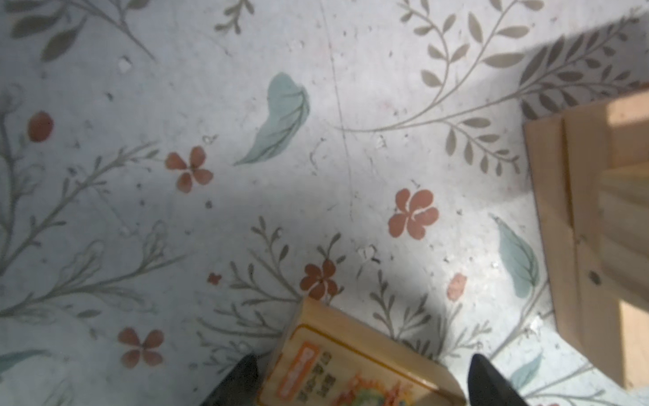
Input: What's the range from the camera to the spot at (263, 222)?
Options: 2 inches | 4 inches
Output: 4 inches
Input: Work out how far the spot at (164, 53) is from the printed wooden plank seen at (364, 401).
Options: 4 inches | 2 inches | 9 inches | 1 inch
Output: 4 inches
Input: Estimate how far the spot at (12, 379) lies from the spot at (263, 222) in the physical scene.
Options: 3 inches | 6 inches
Output: 3 inches
Input: What's the depth of the spot at (12, 379) in this frame?
Options: 10 inches | 16 inches | 6 inches | 4 inches
Output: 4 inches
Input: From the camera, how far is the printed wooden plank seen at (364, 401)?
Output: 3 inches
Input: Along the viewing direction, how far away is the spot at (435, 249)?
Output: 4 inches
